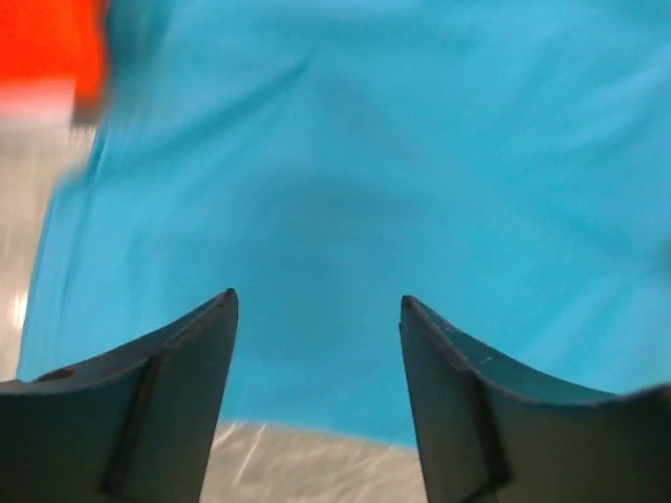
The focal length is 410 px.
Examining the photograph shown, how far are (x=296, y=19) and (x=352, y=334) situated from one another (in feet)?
0.700

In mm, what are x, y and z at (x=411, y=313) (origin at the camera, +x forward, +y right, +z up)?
(131, 25, -19)

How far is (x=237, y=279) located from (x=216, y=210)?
4.7 centimetres

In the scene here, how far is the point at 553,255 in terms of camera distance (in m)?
0.345

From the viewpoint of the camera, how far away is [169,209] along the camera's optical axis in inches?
9.81

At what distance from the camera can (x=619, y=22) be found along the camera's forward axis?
320 mm

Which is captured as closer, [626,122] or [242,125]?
[242,125]

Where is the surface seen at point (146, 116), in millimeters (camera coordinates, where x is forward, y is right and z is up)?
(236, -109, 80)

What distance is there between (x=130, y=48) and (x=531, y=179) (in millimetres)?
292

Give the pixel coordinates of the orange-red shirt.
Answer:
[47,42]

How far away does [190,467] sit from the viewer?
0.104 meters

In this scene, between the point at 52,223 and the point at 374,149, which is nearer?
the point at 52,223

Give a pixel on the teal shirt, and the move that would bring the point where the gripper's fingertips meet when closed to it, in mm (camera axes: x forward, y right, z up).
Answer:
(366, 178), offset (134, 28, 70)

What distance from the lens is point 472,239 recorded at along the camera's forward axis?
31.8 cm

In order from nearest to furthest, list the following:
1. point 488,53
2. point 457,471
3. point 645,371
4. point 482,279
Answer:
point 457,471
point 488,53
point 482,279
point 645,371

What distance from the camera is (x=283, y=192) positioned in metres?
0.267

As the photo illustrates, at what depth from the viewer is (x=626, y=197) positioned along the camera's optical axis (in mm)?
358

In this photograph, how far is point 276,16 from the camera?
0.245 metres

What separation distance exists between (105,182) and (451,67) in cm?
23.8
